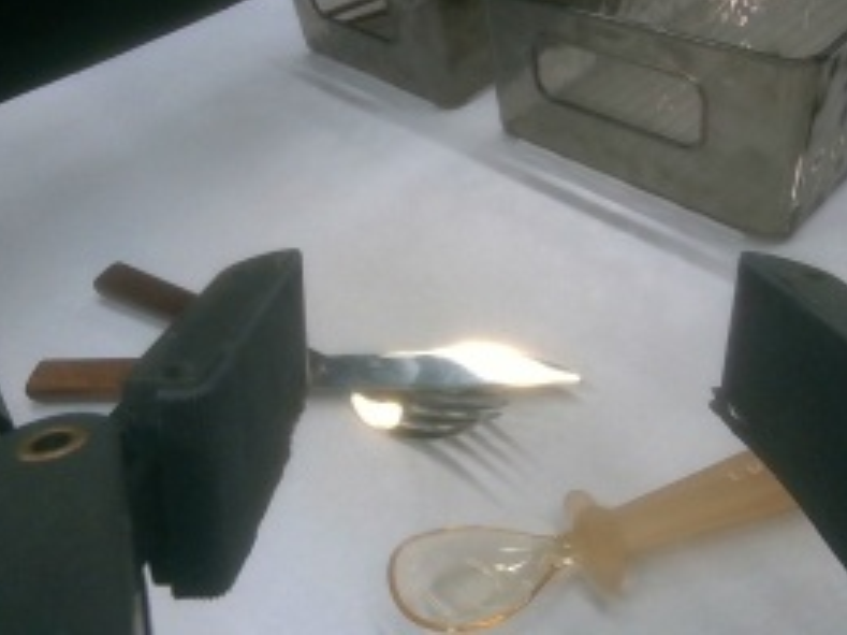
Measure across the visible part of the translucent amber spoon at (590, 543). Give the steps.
Actual size ≈ 2.7 cm
Endpoints: (576, 491), (603, 587)
Size in the image = √((603 - 576)² + (587 - 491)²) = 100 px
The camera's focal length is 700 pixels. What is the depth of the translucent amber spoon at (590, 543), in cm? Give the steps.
Distance from the camera = focal length · actual size / size in the image = 700 · 2.7 / 100 = 18.9 cm
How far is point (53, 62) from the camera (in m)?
1.22
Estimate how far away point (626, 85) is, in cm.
27.1
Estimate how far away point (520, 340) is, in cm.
25.0
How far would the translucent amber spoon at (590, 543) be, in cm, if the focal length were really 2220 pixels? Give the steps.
Distance from the camera = focal length · actual size / size in the image = 2220 · 2.7 / 100 = 59.9 cm
